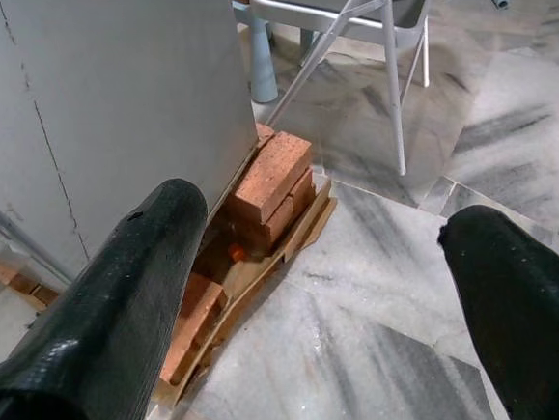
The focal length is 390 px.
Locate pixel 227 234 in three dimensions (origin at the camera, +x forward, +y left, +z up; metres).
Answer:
(0.960, 0.126, -0.058)

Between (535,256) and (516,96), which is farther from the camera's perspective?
(516,96)

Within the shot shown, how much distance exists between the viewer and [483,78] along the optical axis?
1260 millimetres

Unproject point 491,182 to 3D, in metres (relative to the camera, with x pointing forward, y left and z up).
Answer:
(1.010, -0.555, 0.073)

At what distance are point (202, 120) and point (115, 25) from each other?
216 mm

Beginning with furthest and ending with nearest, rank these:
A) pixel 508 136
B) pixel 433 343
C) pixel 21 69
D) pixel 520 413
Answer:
1. pixel 508 136
2. pixel 433 343
3. pixel 21 69
4. pixel 520 413

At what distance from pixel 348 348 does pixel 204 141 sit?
504 mm

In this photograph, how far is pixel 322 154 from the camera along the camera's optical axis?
1115 mm

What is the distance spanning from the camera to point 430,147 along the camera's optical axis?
109.9 cm

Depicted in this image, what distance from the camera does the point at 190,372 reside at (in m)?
0.741

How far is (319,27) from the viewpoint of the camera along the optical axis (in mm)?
805

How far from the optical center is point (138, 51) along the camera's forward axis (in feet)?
1.541

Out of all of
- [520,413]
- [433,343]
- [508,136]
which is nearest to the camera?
[520,413]

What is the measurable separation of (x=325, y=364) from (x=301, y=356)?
0.051 meters

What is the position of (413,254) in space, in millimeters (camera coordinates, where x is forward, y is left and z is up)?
(915, -315, -104)

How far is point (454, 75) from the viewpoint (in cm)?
127.7

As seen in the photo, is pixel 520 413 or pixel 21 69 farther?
pixel 21 69

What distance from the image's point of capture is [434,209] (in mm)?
978

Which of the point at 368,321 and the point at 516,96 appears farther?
the point at 516,96

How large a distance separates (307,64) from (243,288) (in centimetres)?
51.1

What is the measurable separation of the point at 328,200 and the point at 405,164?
224 millimetres

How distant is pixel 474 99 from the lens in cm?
119.9

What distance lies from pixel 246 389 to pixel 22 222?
21.41 inches
